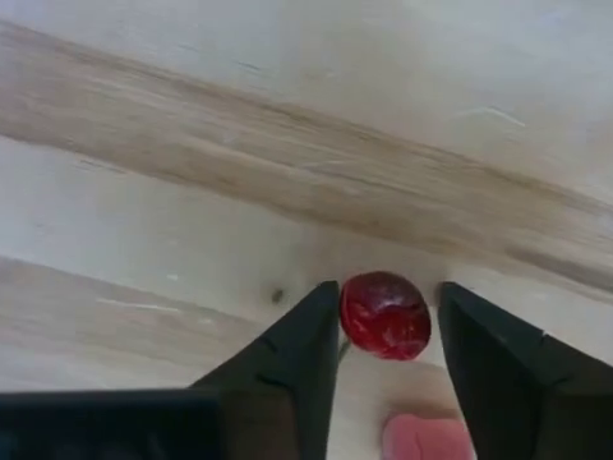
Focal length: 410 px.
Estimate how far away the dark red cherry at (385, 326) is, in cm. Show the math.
Actual size ≈ 2.1 cm
Endpoints: (385, 271), (385, 358)
Apparent size = 358 − 271 = 87 px
Distance = focal length × actual size / apparent size = 410 × 2.1 / 87 = 9.9 cm
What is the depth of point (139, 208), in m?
0.099
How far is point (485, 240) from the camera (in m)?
0.106
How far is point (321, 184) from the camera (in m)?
0.098
